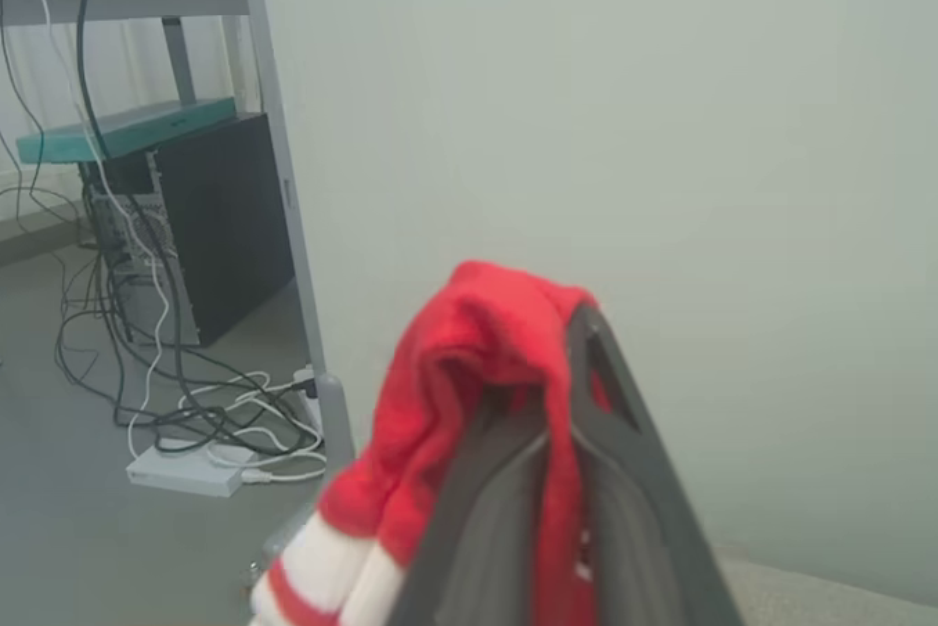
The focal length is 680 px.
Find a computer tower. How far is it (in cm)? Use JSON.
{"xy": [199, 183], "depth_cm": 135.6}
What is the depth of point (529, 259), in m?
0.688
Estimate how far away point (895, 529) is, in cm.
64.4
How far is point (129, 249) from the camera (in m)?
1.322
